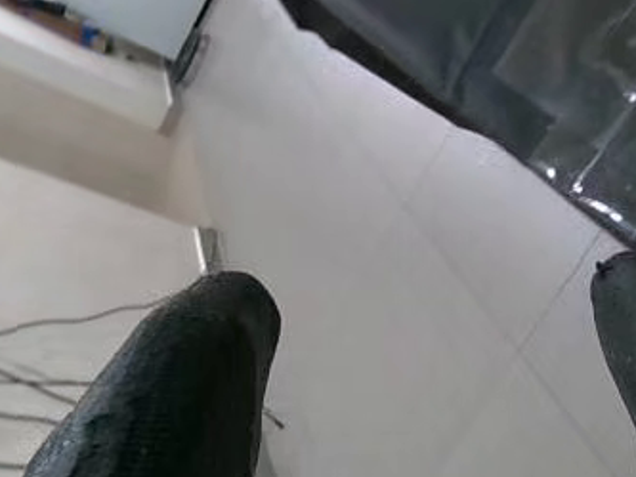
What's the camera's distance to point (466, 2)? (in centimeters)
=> ~34.4 centimeters
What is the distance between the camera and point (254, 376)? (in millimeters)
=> ~94 millimeters
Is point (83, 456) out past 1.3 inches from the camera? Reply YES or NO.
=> YES
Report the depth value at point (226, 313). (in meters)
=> ~0.088 meters
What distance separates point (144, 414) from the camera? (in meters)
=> ~0.071 meters
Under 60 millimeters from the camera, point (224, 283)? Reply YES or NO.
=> NO
